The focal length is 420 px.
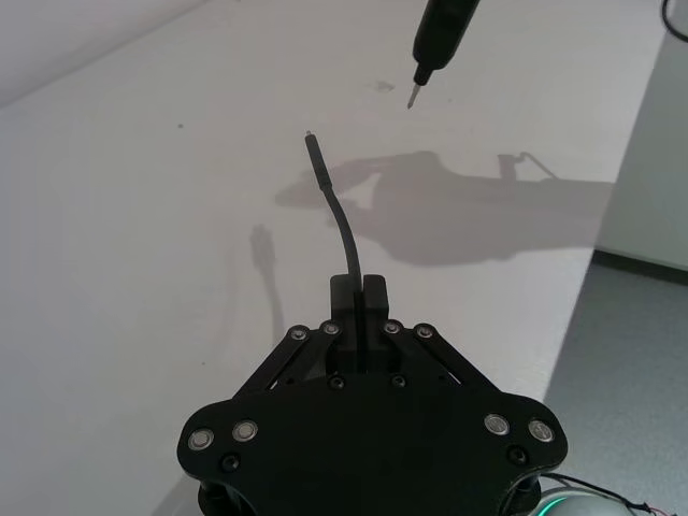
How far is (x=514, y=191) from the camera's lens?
1.017 ft

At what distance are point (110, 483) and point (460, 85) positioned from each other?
414mm

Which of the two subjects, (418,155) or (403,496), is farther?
(418,155)

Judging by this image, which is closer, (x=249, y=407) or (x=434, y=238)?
(x=249, y=407)

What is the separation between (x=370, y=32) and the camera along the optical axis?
0.482 meters

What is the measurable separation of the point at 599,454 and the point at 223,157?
1006mm

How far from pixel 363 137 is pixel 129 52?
31.2 centimetres

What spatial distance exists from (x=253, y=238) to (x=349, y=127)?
0.143 metres

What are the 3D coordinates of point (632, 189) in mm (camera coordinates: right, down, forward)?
(716, -173, 1034)

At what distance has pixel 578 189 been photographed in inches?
12.12

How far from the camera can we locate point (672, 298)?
1129 millimetres

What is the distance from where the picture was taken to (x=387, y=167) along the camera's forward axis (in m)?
0.335

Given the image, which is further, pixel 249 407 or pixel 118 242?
pixel 118 242

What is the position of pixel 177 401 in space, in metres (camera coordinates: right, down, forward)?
(-0.089, 0.077, 0.227)

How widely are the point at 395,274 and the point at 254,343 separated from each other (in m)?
0.096

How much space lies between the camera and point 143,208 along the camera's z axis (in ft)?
1.038

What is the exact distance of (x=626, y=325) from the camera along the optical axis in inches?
42.82

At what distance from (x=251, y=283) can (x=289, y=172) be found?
0.107 m

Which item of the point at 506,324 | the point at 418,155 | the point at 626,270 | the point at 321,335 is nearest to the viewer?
the point at 321,335

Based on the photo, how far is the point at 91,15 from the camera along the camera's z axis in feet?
1.623

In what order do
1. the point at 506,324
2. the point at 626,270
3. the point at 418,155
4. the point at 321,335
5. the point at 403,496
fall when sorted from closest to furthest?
the point at 403,496 < the point at 321,335 < the point at 506,324 < the point at 418,155 < the point at 626,270

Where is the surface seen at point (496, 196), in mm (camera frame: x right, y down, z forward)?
(112, -47, 308)

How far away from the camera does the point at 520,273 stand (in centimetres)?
26.4
